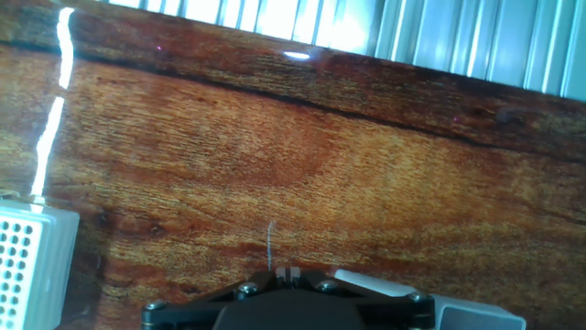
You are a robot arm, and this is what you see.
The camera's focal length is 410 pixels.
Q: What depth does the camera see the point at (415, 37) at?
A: It's 432 millimetres away.
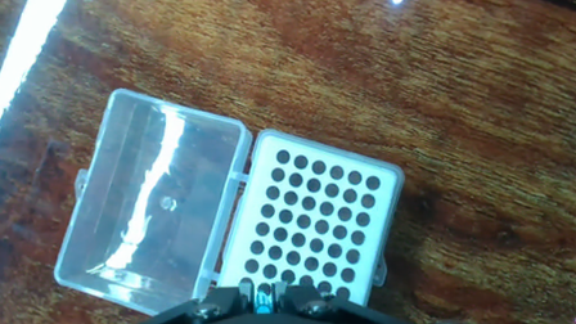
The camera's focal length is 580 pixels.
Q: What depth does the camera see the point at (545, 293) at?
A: It's 381 millimetres away.
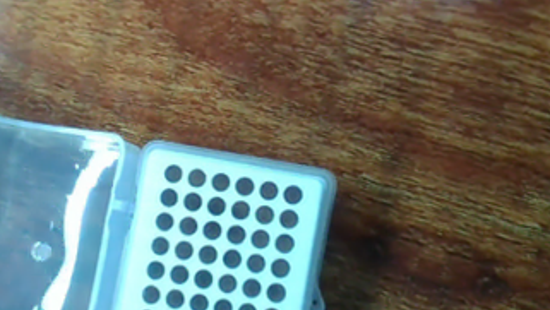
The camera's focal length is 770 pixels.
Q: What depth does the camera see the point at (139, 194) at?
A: It's 335 millimetres away.
